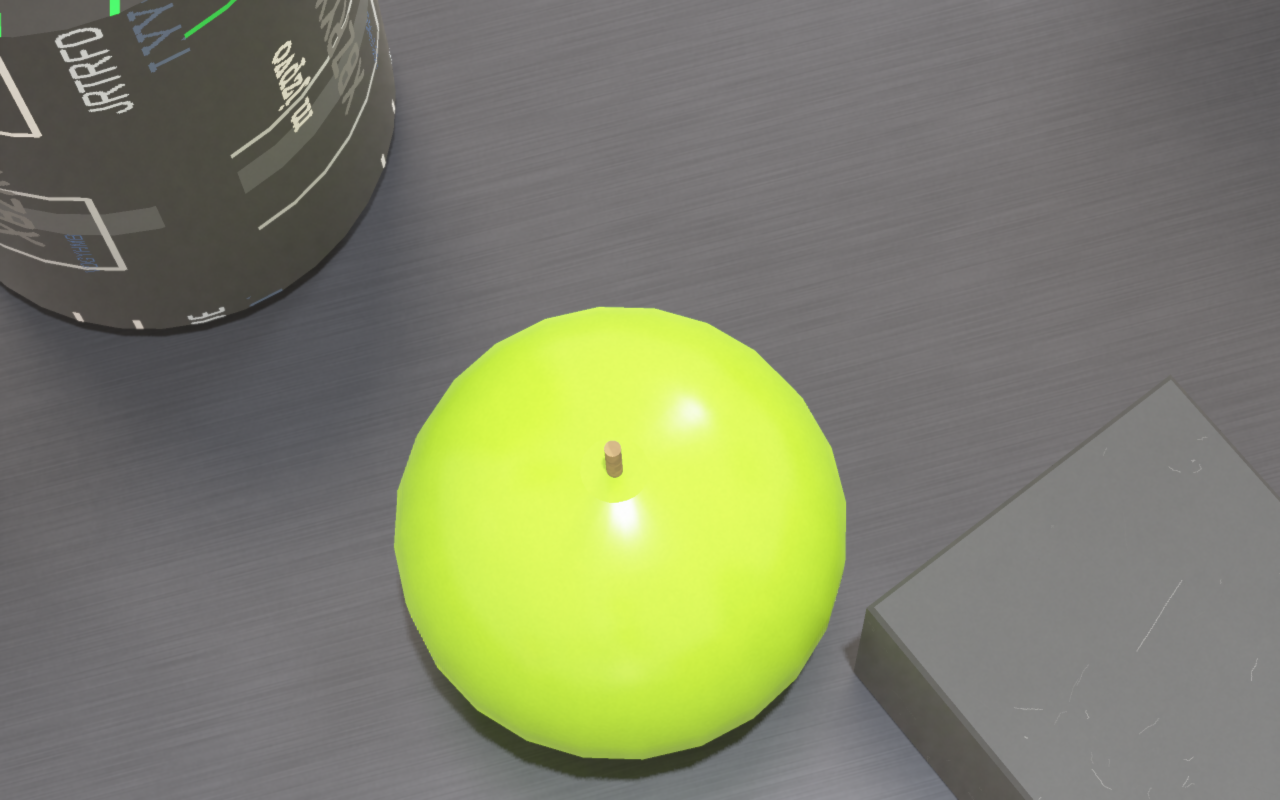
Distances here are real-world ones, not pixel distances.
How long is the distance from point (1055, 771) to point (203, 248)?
6.32 inches

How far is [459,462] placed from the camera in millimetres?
435

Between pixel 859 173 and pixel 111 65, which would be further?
pixel 859 173

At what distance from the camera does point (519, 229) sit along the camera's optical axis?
1.674ft

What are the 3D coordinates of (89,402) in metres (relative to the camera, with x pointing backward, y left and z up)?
(-0.501, 0.096, 0.000)

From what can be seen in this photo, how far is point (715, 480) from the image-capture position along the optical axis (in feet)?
1.40

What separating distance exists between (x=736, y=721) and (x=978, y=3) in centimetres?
15.0

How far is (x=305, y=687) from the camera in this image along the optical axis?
0.48 metres

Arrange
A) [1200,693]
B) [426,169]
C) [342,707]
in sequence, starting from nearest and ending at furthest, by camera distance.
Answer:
[1200,693] < [342,707] < [426,169]

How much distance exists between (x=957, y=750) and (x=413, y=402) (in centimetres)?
11.5

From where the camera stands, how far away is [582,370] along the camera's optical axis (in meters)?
0.43

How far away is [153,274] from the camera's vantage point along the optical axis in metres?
0.48

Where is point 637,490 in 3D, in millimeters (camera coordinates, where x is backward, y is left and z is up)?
(-425, 0, -13)

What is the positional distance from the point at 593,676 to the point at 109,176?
0.346 feet

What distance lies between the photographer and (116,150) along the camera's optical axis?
43.0 centimetres

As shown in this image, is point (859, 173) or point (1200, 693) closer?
point (1200, 693)

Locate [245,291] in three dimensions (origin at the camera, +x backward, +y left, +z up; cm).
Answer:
(-49.3, 6.7, 1.9)

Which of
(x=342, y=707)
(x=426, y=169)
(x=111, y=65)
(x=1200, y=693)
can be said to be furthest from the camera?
(x=426, y=169)

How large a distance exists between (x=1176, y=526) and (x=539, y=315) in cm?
12.1

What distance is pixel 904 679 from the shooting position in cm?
45.2

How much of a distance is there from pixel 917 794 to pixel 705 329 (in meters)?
0.09

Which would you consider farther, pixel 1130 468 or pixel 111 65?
pixel 1130 468

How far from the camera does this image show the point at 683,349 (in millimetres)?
440
